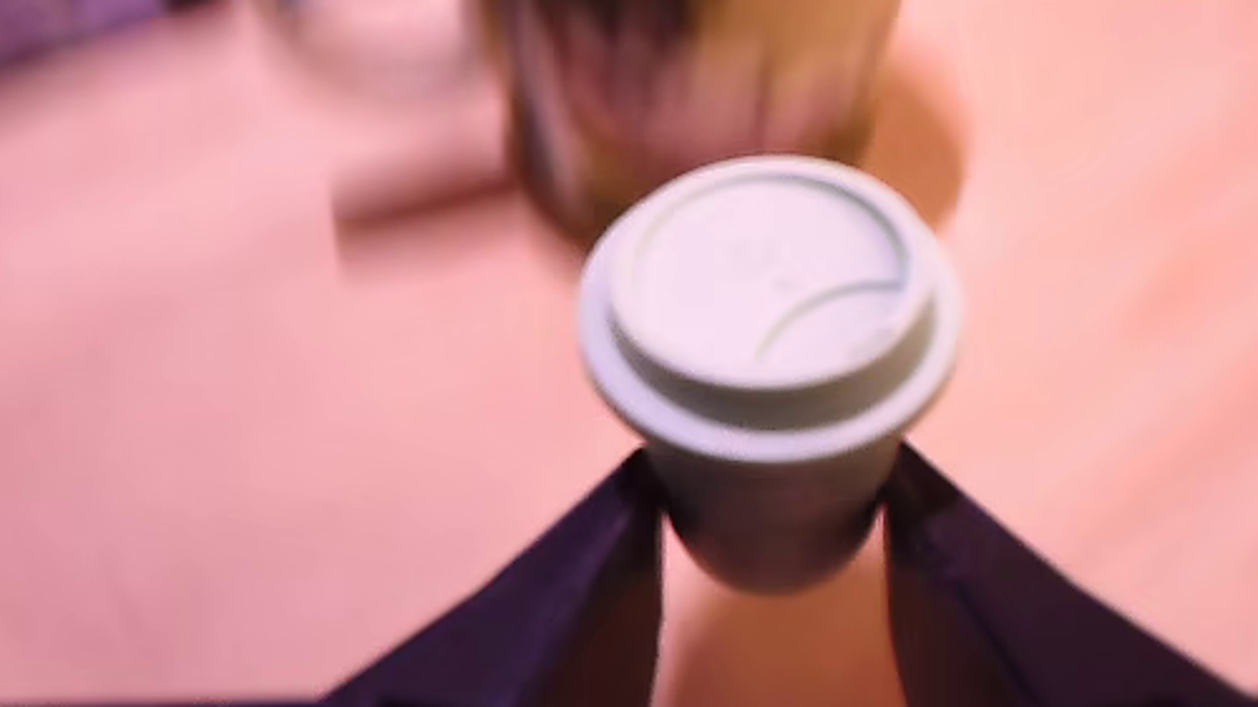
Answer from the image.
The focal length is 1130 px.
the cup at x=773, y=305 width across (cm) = 3.3
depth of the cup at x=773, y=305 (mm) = 102
